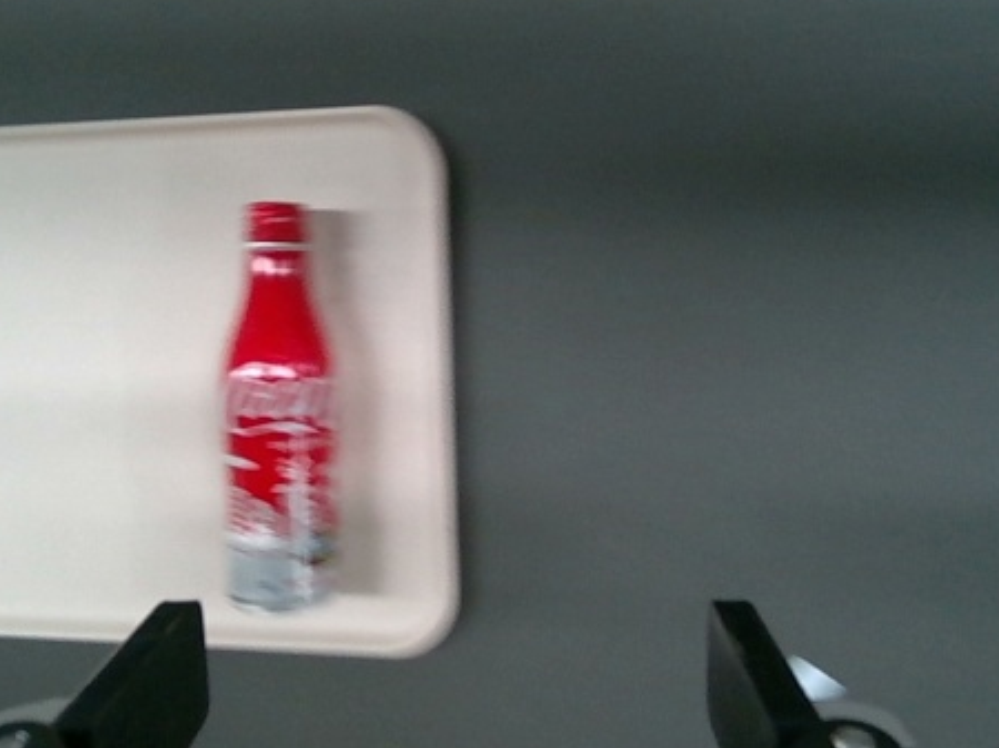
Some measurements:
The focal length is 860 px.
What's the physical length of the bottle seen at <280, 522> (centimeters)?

That's around 19.5 centimetres.

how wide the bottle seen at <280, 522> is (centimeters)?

Looks like 4.9 centimetres.

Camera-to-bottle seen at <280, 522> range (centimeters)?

Close to 40.3 centimetres.

